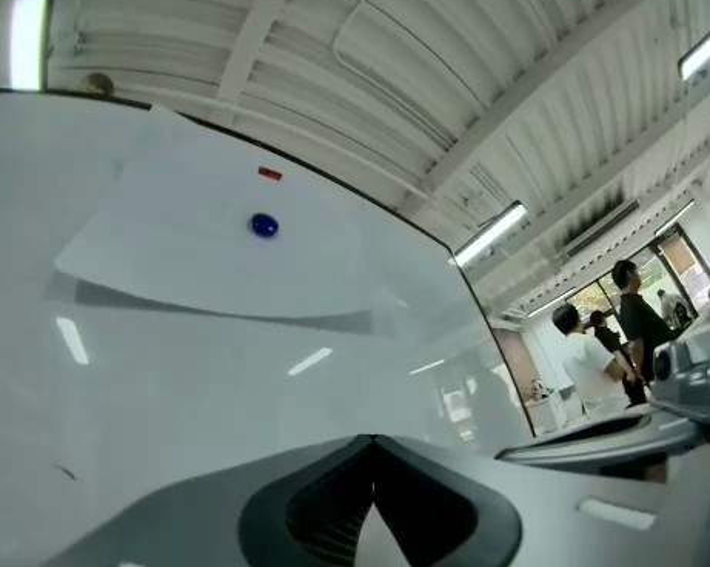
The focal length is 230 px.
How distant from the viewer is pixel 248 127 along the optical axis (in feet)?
4.241

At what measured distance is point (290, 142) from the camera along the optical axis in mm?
1434

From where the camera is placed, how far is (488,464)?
0.179ft

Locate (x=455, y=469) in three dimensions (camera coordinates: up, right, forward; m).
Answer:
(-0.059, 0.032, 0.056)

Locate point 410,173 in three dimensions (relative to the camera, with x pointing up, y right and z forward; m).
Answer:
(0.882, 0.425, 1.761)

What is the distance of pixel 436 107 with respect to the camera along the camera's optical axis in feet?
4.454

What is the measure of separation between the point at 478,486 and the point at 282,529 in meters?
0.054

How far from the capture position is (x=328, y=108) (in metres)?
1.309

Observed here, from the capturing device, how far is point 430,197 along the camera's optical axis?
180.4 centimetres

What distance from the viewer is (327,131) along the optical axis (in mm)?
1421

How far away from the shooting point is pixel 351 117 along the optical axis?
1376 millimetres

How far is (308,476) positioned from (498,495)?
0.057 metres

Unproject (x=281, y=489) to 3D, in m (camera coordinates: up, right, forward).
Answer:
(-0.058, -0.023, 0.050)

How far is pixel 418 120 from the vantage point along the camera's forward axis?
1434 millimetres
